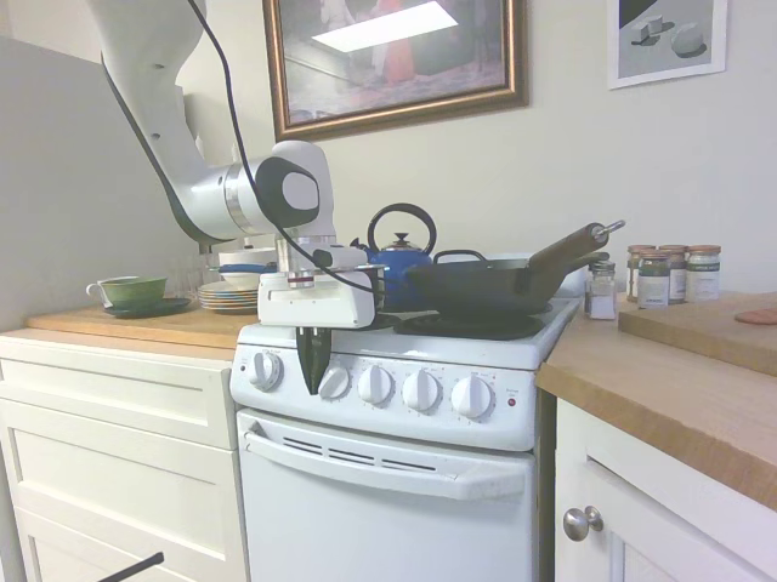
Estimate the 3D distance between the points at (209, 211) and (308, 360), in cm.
24.4
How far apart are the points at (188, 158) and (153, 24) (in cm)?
17.6
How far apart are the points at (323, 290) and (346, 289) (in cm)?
4.9
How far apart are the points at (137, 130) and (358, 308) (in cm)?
32.9
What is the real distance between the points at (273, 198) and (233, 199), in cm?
4.9
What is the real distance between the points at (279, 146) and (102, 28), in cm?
22.7
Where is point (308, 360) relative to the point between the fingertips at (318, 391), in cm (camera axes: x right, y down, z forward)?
-1.2, -4.5, -1.0
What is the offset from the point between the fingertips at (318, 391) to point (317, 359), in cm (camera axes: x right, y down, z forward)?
0.1, -4.8, -2.0
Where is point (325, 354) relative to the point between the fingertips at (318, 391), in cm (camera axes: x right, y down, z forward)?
1.2, -5.4, -1.1
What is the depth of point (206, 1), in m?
0.464
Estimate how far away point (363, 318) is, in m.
0.623
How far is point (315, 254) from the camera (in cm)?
62.8
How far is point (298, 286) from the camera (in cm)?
67.5
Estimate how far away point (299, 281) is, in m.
0.655
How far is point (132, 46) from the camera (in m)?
0.453
